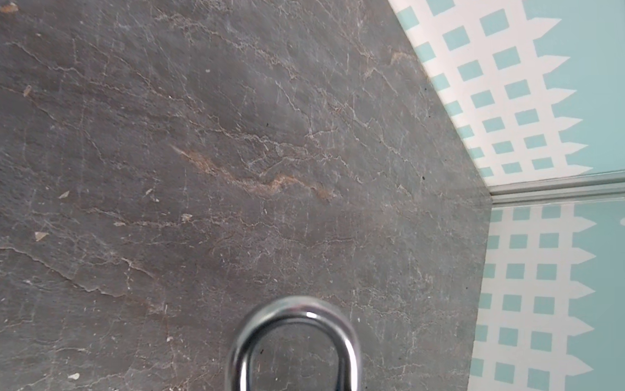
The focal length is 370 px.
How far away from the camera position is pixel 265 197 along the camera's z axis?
1.030ft

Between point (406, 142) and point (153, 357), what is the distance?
15.86 inches

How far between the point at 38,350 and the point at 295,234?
20.8cm

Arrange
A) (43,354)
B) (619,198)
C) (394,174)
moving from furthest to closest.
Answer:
(619,198) → (394,174) → (43,354)

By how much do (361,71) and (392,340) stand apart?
30.1 centimetres

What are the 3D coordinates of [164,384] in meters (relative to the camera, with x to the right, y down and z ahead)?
(-0.099, 0.118, 0.229)

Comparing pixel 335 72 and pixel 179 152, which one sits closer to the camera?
pixel 179 152

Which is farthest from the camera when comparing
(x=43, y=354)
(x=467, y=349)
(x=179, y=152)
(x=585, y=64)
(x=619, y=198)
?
(x=619, y=198)

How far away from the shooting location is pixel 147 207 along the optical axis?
235 millimetres

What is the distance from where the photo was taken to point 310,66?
37.6cm

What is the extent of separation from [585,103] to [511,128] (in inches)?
4.07

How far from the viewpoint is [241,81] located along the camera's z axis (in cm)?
30.8

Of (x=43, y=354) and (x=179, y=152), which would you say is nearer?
(x=43, y=354)

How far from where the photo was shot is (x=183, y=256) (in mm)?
251

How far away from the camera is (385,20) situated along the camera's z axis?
0.496 metres

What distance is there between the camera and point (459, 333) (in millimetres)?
604

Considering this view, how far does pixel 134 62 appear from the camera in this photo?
0.791 ft

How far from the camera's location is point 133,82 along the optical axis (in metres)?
0.239

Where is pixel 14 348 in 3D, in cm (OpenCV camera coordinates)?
(-15.5, 7.4, 17.3)

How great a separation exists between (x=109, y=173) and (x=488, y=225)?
69.9 centimetres

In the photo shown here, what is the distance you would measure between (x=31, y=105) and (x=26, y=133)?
0.049 feet

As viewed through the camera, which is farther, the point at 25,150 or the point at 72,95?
the point at 72,95

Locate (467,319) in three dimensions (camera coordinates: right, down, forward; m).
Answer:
(0.263, 0.201, 0.634)
